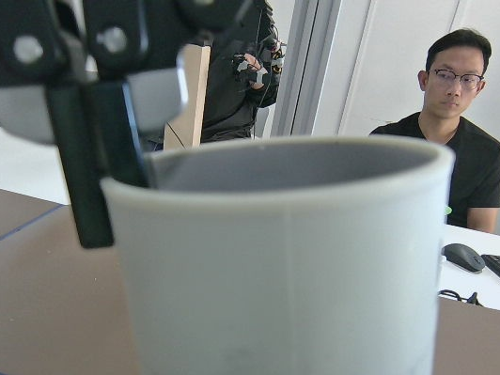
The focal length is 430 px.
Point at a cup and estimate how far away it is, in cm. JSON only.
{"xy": [278, 257], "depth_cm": 10.5}
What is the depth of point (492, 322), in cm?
65.9
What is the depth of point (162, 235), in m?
0.11
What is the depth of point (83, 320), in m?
0.52
